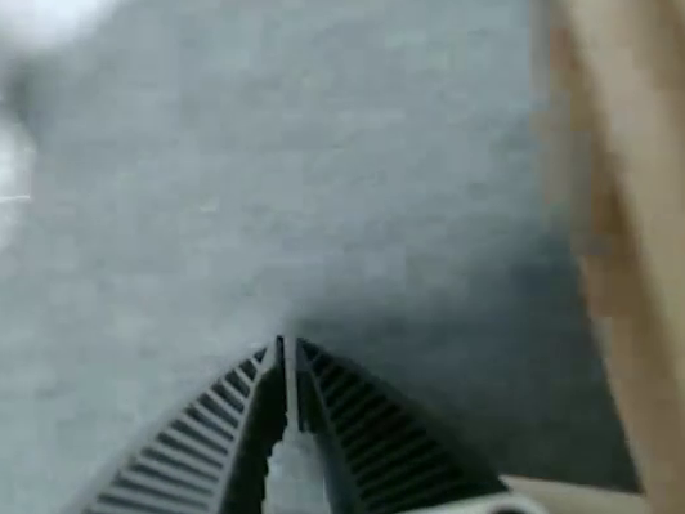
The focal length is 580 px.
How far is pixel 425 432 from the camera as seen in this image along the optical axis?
9.2 centimetres

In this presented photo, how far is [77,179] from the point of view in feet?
0.64

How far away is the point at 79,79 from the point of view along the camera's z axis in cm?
20.5

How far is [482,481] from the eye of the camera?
3.28 inches
